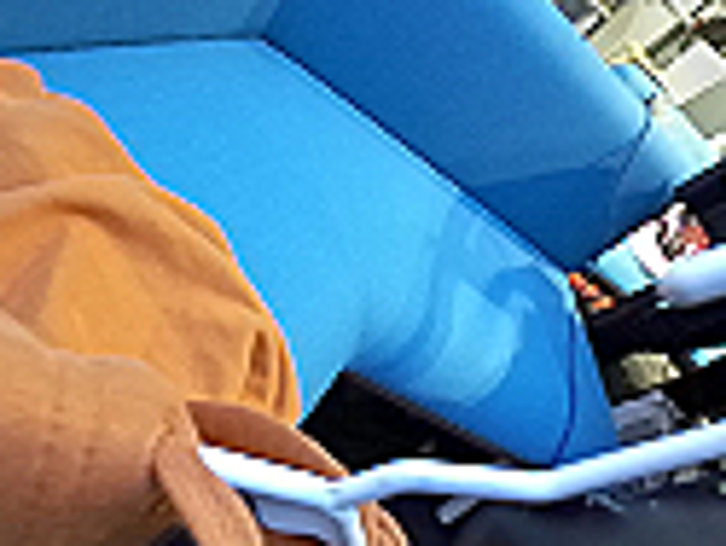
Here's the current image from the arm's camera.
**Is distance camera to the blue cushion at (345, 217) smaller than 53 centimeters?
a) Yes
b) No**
b) No

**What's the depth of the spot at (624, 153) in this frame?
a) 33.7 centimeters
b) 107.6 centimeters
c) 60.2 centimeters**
b) 107.6 centimeters

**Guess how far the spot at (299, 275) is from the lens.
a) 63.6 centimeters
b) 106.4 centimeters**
a) 63.6 centimeters

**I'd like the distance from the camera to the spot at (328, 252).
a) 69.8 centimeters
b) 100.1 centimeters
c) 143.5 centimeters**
a) 69.8 centimeters

